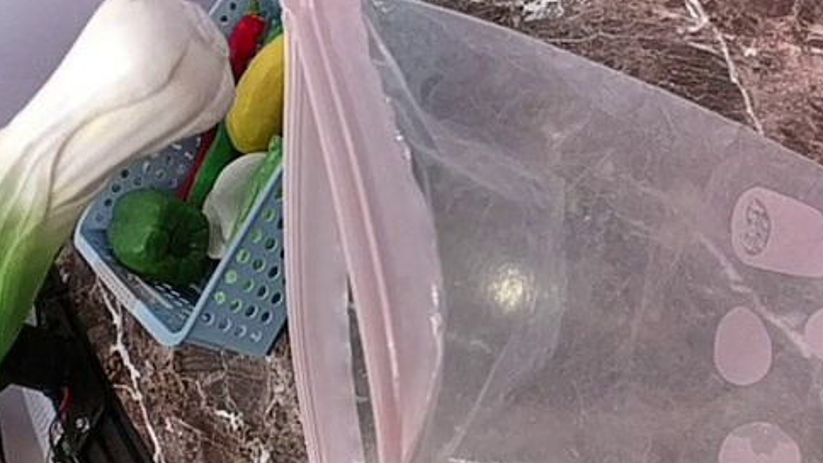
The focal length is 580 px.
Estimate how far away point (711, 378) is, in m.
0.259
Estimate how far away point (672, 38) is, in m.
0.328
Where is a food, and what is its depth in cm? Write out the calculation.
Pixel: (158, 234)
Endpoints: (150, 279), (171, 195)
Size in the image = sqrt((171 - 150)^2 + (279 - 195)^2) = 87 px
Actual size: about 6.6 cm
Depth = focal length * actual size / size in the image = 580 * 6.6 / 87 = 44.0 cm
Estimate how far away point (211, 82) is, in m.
0.174
